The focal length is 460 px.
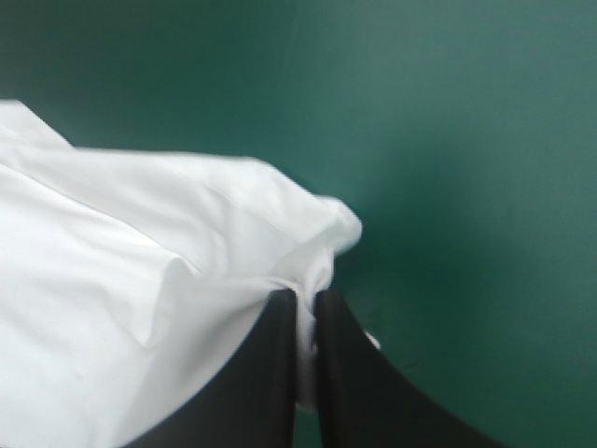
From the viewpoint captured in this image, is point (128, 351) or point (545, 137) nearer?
point (545, 137)

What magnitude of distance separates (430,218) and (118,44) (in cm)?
15.8

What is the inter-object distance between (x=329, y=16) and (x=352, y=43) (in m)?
0.014

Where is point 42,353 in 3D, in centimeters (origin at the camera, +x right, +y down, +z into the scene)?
(-12.5, 7.4, 22.9)

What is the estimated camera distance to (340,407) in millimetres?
69

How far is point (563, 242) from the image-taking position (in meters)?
0.175

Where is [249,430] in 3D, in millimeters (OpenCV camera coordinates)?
(-6, 31, 62)

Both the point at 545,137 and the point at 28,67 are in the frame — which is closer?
the point at 545,137

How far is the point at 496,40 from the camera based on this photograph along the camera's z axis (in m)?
0.169

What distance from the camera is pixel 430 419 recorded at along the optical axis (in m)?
0.065

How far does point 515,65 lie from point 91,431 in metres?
0.247

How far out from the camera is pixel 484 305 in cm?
18.6

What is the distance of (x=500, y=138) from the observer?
0.574 feet

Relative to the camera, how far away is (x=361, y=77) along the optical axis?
185 mm

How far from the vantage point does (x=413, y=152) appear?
18.4cm

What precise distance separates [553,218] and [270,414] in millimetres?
149

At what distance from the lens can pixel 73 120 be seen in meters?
0.224

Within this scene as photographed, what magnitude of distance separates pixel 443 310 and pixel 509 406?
0.153 feet

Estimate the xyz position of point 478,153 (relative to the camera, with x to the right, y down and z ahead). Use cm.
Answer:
(6.9, -1.9, 17.8)

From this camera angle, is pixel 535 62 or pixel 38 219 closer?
pixel 535 62

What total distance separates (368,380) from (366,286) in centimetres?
12.1
